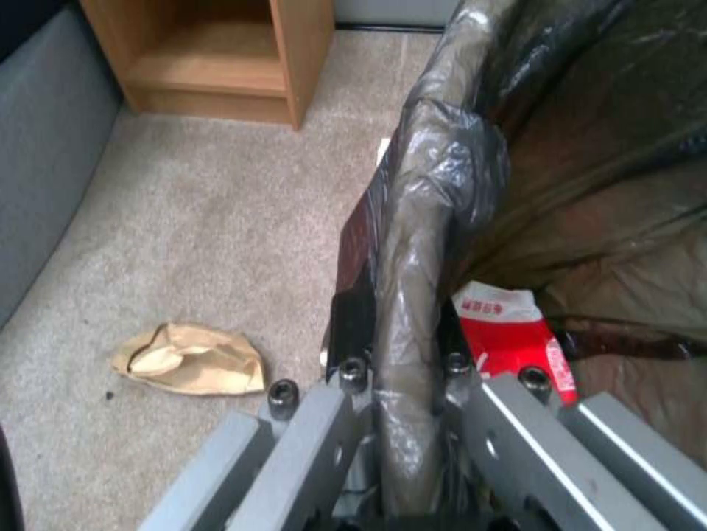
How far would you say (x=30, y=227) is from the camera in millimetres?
617

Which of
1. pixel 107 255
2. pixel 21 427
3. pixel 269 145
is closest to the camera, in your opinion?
pixel 21 427

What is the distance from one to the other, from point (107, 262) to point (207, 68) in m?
0.368

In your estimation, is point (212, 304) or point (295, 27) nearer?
point (212, 304)

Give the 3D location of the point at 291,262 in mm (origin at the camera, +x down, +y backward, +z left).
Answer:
(-10, -616, 104)

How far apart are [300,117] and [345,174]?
156mm

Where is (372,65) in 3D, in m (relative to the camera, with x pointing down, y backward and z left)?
(-0.366, -0.856, -0.047)

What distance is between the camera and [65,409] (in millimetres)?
528

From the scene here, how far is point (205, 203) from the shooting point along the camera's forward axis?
0.697 metres

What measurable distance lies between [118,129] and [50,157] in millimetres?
195

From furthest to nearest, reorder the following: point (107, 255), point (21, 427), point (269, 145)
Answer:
point (269, 145) → point (107, 255) → point (21, 427)

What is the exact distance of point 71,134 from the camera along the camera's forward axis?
0.682 m

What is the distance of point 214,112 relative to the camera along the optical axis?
0.806 meters

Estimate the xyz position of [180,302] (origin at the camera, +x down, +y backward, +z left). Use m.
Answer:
(0.038, -0.601, 0.286)

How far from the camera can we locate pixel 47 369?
559mm

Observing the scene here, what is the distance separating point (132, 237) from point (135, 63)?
34.2 centimetres

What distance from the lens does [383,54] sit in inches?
34.43

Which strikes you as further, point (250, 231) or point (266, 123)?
point (266, 123)

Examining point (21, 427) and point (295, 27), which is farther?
point (295, 27)

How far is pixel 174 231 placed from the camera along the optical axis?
2.197 ft

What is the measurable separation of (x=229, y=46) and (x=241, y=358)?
581 millimetres

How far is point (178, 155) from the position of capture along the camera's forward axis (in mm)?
766

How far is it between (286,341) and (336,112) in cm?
41.9
